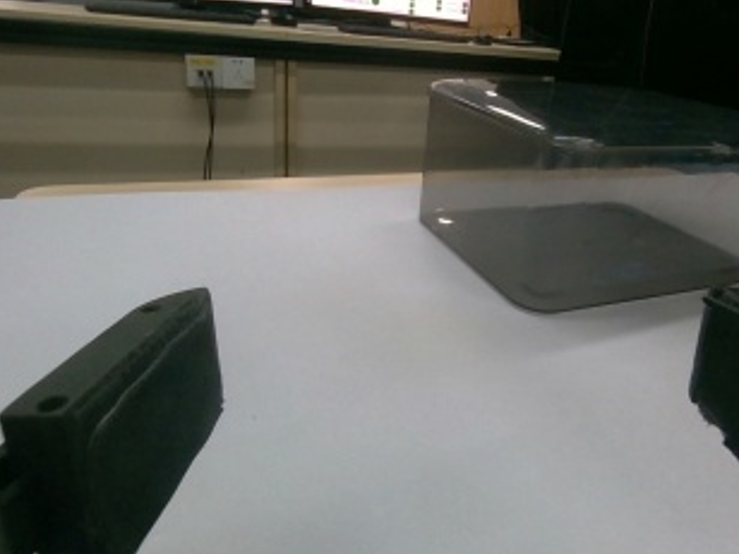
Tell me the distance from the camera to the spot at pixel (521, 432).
0.210 meters
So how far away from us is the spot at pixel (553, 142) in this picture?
0.254 meters
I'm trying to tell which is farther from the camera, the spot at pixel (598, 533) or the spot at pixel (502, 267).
the spot at pixel (502, 267)
